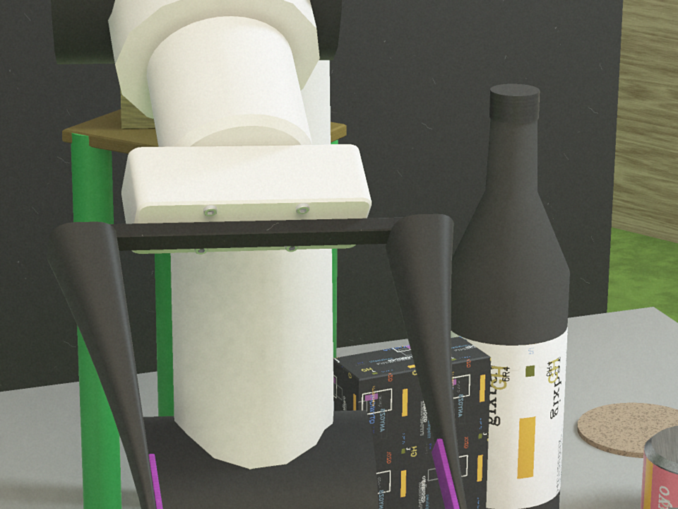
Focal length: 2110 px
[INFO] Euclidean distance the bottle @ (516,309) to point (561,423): 0.1 m
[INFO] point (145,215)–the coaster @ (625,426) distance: 0.8 m
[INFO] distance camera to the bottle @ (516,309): 1.3 m
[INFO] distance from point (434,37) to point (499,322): 0.5 m
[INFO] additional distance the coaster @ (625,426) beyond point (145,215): 0.8 m
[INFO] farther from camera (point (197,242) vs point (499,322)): Point (499,322)
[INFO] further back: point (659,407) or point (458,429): Point (659,407)
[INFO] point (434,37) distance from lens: 1.8 m
